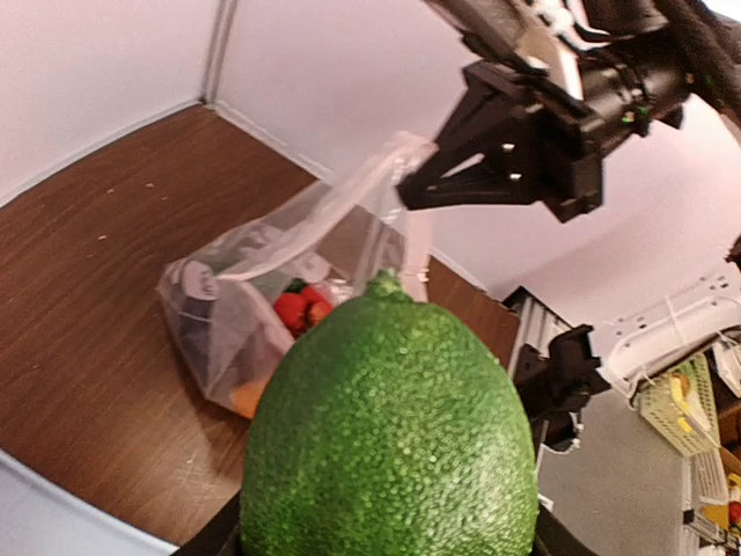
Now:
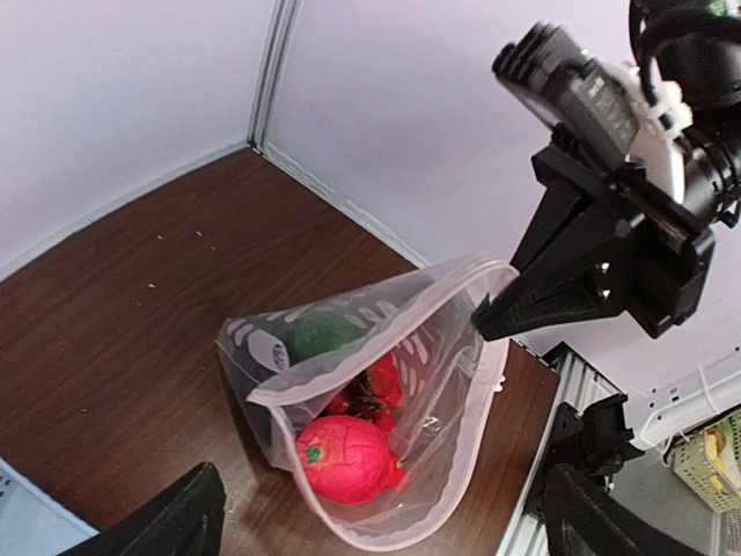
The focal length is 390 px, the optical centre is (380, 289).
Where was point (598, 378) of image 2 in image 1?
[558, 322]
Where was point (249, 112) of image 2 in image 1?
[200, 70]
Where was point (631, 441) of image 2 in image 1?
[599, 370]
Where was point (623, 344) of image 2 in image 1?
[583, 290]
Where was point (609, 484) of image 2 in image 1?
[578, 425]
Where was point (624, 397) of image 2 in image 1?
[589, 328]
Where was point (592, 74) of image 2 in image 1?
out of view
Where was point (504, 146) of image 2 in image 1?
[455, 89]
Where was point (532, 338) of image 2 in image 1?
[489, 284]
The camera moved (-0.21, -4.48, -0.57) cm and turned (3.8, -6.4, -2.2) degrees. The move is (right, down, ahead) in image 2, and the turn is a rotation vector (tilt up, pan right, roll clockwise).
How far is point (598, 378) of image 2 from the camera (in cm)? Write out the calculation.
In image 1: (558, 322)
Lens distortion: too large to triangulate
Estimated depth ≈ 62.3 cm
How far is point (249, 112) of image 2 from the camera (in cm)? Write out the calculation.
In image 1: (200, 70)
Lens distortion: too large to triangulate
Estimated depth ≈ 67.1 cm
